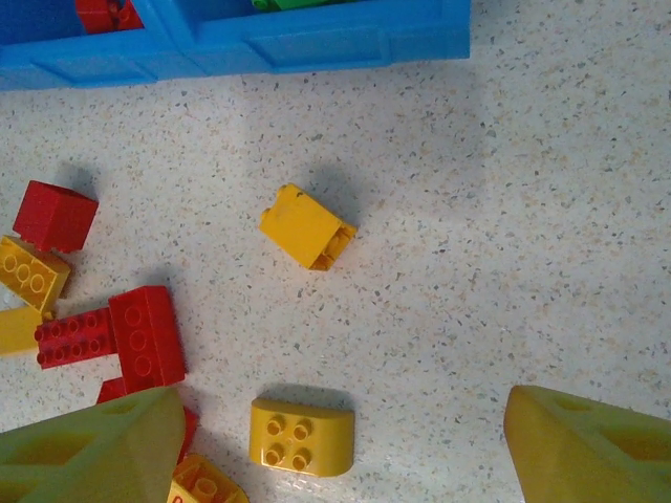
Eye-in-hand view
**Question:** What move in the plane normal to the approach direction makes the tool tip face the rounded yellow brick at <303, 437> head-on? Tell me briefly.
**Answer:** Approximately 2.0 cm left and 11.4 cm down.

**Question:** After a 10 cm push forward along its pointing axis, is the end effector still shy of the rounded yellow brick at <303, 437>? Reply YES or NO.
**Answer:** NO

